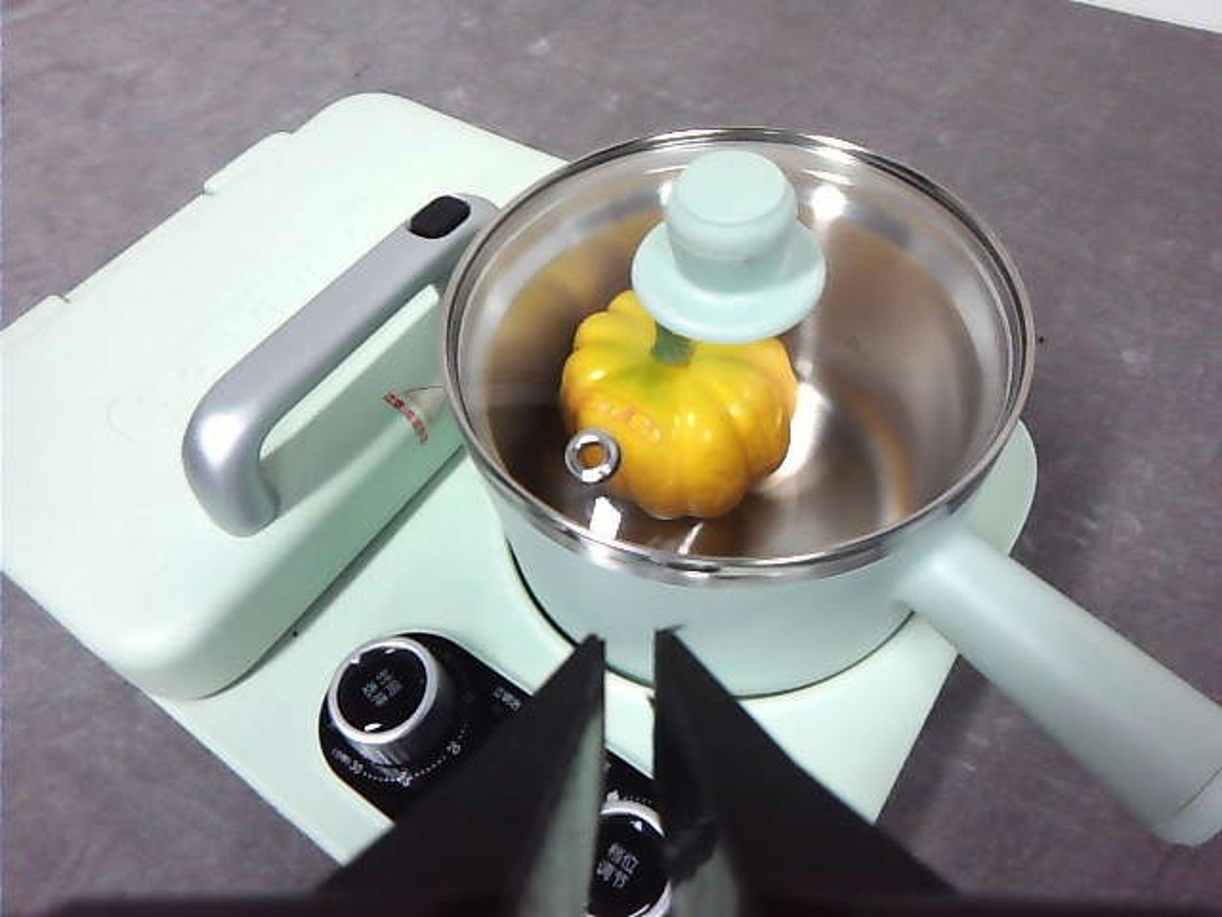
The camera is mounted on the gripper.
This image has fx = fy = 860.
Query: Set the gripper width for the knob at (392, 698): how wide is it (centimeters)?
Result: 3.7 centimetres.
